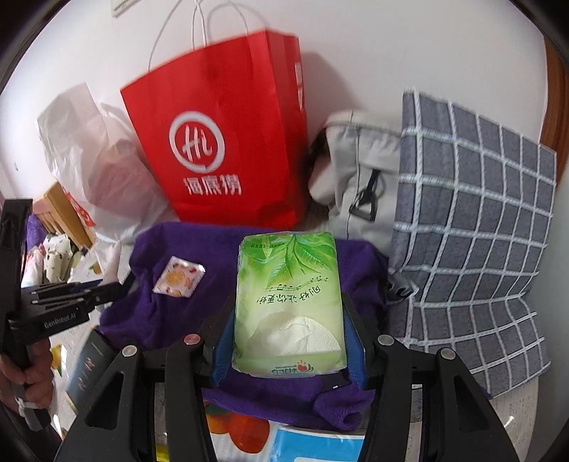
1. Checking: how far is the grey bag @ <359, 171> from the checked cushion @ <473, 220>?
0.139 metres
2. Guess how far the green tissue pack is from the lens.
0.095 metres
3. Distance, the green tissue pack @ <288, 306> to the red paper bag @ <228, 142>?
0.208 metres
